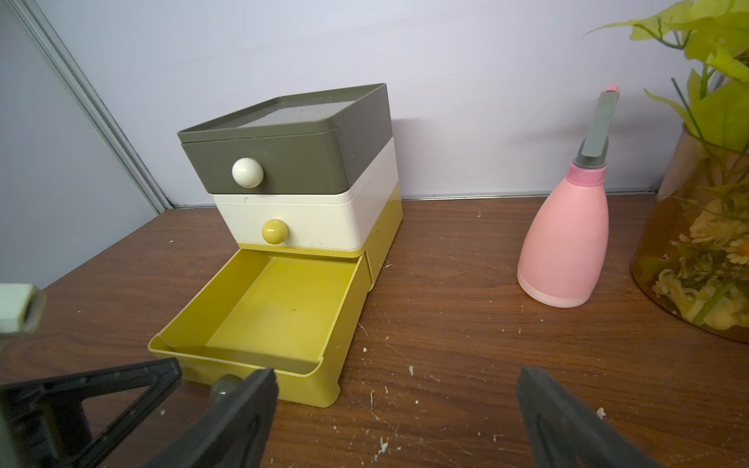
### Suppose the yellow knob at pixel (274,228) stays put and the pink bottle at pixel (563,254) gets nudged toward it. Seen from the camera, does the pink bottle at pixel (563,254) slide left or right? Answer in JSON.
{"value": "left"}

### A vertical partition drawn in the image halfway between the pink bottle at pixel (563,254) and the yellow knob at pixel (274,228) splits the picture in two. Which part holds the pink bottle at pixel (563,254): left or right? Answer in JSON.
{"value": "right"}

